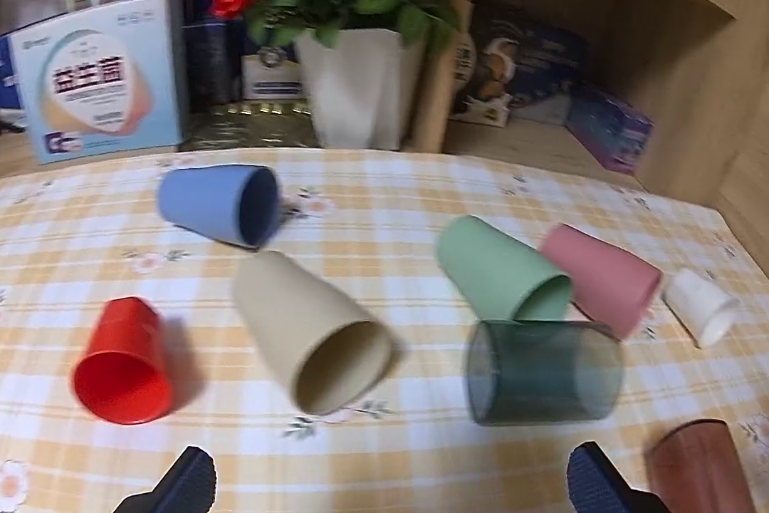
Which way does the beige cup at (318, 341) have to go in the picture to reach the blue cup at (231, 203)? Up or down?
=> up
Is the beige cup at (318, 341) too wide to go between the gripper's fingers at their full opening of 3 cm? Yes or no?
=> yes
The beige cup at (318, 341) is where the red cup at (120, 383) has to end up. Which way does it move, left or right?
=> right
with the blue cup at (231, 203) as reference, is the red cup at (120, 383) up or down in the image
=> down
